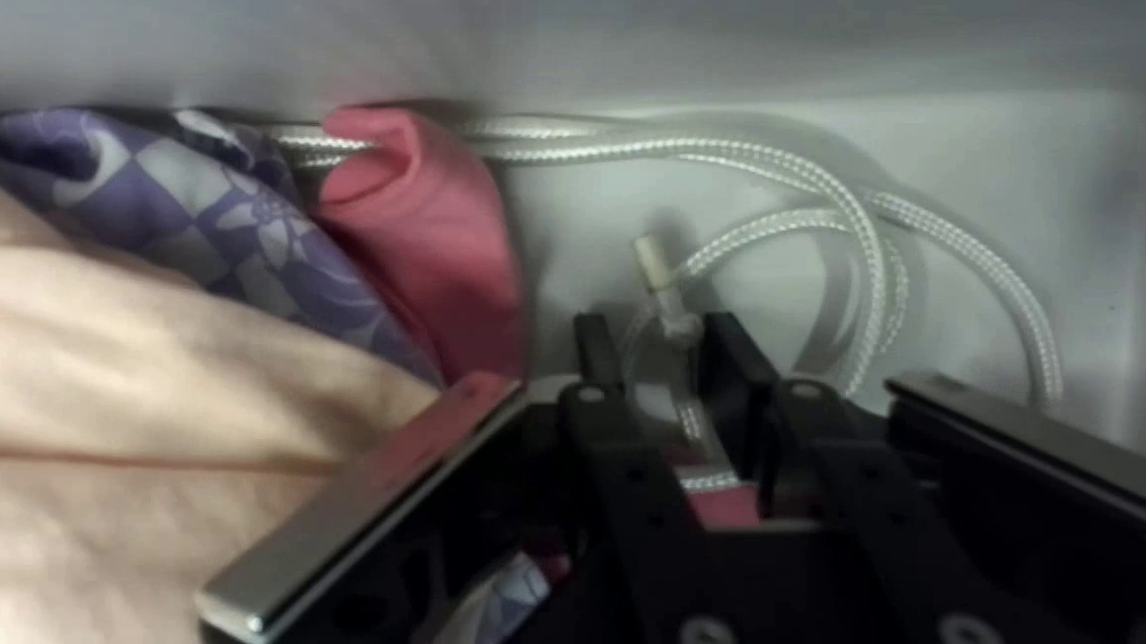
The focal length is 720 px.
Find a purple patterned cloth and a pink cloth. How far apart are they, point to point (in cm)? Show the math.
Purple patterned cloth: pixel (180, 196), depth ≈ 15.4 cm
Pink cloth: pixel (408, 196), depth ≈ 16.2 cm
Difference across the image ≈ 4.7 cm
Depth difference = 16.2 - 15.4 = 0.8 cm
Total distance = sqrt(difference across the image^2 + depth difference^2) = sqrt(4.7^2 + 0.8^2) = 4.8 cm
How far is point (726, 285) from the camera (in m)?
0.191
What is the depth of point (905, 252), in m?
0.189
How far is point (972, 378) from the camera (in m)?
0.194
